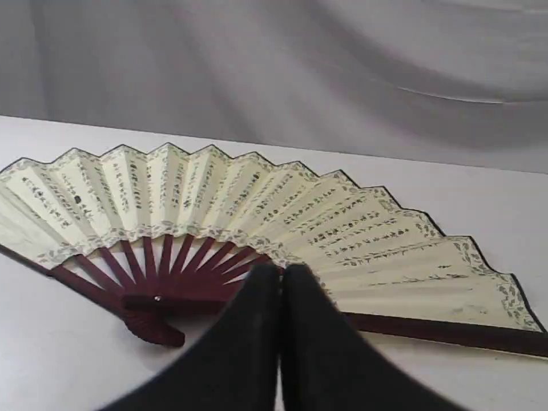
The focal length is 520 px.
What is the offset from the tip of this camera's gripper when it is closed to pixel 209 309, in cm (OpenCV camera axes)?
(-4.7, 5.2, 25.5)

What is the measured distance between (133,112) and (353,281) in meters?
1.188

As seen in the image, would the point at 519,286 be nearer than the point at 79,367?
No

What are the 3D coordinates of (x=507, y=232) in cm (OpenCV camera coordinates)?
(24.6, 2.8, 54.5)

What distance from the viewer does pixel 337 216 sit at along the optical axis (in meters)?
0.530

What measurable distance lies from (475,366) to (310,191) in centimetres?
25.5

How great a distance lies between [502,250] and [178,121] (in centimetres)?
113.5

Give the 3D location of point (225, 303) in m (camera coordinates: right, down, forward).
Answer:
(-0.035, 0.072, 0.381)

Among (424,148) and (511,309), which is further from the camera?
(424,148)

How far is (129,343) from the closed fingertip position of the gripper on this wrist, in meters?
0.281

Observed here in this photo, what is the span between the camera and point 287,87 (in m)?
1.431

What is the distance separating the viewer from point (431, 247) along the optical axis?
1.620 ft

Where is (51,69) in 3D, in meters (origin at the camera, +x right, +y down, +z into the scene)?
(-0.613, -0.376, 1.413)

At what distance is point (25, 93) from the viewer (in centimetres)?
144.4

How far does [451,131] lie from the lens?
4.860ft

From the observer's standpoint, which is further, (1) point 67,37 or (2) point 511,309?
(1) point 67,37

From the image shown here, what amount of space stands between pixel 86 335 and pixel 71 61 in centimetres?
121.2

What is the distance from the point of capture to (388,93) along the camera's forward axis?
4.700 feet

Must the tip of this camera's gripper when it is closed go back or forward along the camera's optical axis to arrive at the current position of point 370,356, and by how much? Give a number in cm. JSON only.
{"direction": "back", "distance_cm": 4.6}

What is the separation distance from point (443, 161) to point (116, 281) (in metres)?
1.290

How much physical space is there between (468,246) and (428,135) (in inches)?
41.68

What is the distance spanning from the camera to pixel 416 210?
55.5 centimetres

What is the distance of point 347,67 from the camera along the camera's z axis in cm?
139.9

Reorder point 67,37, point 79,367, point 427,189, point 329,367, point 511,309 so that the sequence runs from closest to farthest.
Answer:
1. point 329,367
2. point 79,367
3. point 511,309
4. point 427,189
5. point 67,37

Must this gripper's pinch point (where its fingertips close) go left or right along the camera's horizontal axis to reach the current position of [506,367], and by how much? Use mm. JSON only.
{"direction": "right", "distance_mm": 167}

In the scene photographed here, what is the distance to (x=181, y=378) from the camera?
69mm

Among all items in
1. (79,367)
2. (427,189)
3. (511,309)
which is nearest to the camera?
(79,367)
